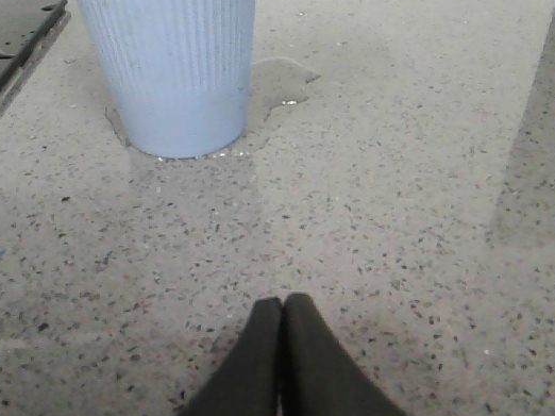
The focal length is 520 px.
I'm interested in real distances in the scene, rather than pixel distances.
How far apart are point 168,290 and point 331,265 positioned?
5.5cm

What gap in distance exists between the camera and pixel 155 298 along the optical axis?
16.7cm

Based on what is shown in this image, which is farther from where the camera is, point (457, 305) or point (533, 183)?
point (533, 183)

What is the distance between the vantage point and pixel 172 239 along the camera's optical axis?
0.188m

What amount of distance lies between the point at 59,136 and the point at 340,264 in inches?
6.00

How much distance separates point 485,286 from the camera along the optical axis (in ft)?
0.558

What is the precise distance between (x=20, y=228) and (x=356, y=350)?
5.10 inches

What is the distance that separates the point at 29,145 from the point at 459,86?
22.3 cm

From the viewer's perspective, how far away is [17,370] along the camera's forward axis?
0.484 feet

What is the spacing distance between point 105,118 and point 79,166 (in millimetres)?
44

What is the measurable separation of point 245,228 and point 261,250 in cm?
1.4

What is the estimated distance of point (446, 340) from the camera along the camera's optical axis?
0.505ft

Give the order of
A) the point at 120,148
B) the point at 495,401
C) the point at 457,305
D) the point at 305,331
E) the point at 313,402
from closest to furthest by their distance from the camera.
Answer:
the point at 313,402
the point at 305,331
the point at 495,401
the point at 457,305
the point at 120,148

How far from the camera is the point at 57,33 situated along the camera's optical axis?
0.362 m

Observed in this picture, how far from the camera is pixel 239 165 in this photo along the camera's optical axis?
0.738 ft

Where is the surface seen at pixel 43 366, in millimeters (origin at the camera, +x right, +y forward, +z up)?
(-65, 149, -44)

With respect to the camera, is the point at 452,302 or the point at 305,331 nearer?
the point at 305,331

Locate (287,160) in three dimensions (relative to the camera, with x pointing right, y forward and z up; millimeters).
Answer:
(4, 229, 21)

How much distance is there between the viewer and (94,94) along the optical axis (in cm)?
28.3

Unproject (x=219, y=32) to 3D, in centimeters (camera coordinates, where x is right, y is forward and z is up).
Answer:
(-2.1, 19.1, 6.5)

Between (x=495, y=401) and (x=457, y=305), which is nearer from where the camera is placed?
(x=495, y=401)

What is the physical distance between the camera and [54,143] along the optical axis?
24.3 cm

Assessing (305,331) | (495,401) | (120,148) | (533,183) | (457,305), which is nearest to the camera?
(305,331)
